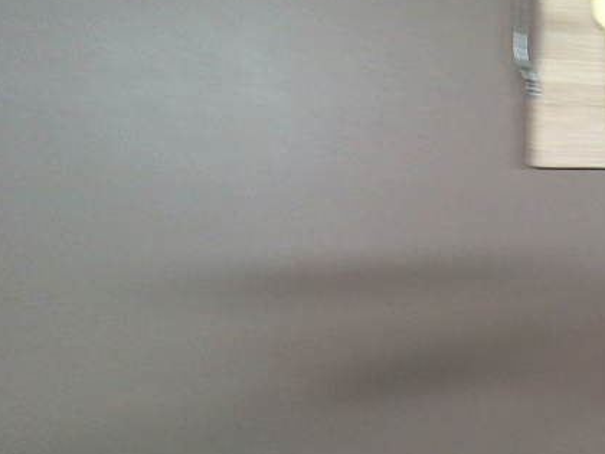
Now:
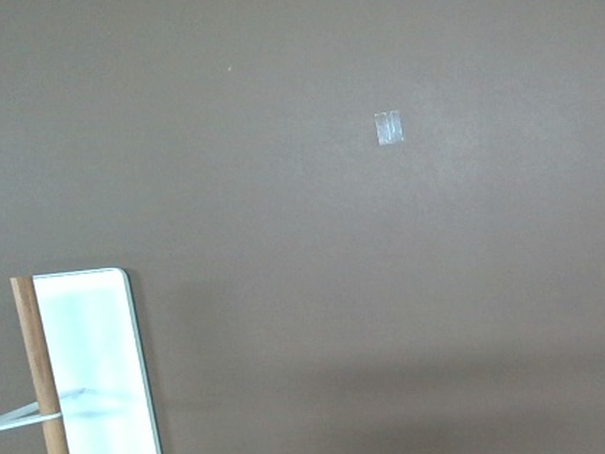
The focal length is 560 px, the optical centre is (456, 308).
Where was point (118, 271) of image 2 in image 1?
out of view
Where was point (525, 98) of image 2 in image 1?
[56, 60]
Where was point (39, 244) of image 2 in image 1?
out of view
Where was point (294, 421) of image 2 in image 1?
out of view
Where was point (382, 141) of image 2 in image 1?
out of view
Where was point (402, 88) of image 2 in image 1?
out of view
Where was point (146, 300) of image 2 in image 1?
out of view
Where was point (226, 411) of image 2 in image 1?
out of view
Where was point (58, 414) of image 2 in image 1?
out of view
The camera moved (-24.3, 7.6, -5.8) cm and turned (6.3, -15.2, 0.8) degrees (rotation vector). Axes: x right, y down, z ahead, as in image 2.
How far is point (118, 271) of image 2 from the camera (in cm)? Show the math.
Match in image 1: out of view, so can't triangulate
Depth by eye ~ 55.9 cm
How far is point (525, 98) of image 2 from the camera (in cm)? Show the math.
Match in image 1: (56, 60)
Lens distortion: small
Without the rotation = (56, 60) rotated by (-6.3, 15.2, -0.8) degrees = (256, 161)
Shift in x = 256 - 525 = -269 px
Pixels from centre = 256 - 456 = -200 px
Depth = (focal length * move right - pixels from centre * move ahead) / shift = (560 * (-24.3) - (-200) * (-5.8)) / (-269) = (-13608 - 1160) / (-269) = -14768 / (-269) = 54.9 cm
